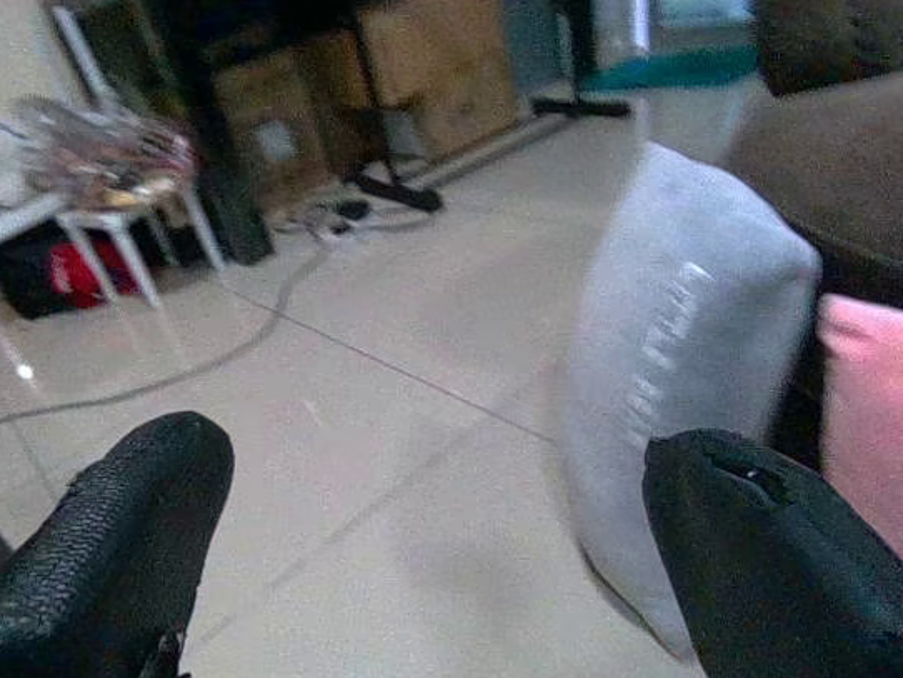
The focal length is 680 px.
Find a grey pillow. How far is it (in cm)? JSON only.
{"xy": [697, 304], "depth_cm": 47.7}
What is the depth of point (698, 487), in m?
0.086
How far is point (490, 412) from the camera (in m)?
1.003
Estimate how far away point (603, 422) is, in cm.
58.7
